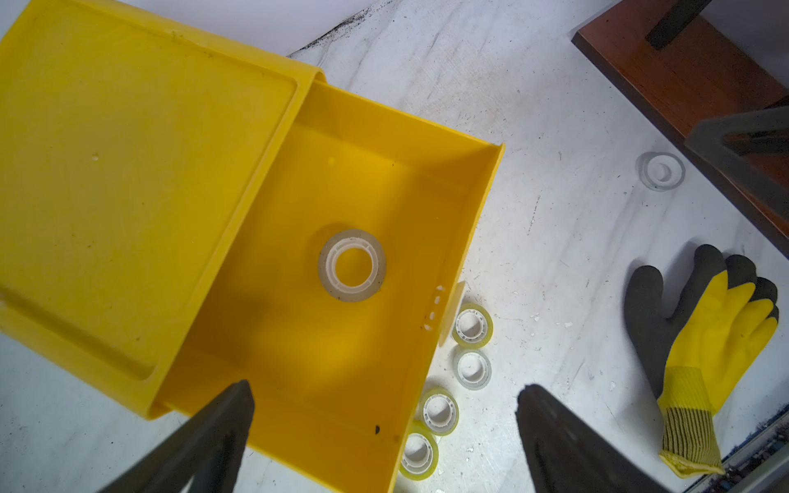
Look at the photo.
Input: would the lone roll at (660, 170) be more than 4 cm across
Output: yep
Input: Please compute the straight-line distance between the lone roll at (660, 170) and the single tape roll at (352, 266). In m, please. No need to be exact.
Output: 0.43 m
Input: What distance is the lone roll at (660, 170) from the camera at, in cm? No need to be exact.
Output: 36 cm
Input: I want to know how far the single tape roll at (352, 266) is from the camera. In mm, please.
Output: 198 mm
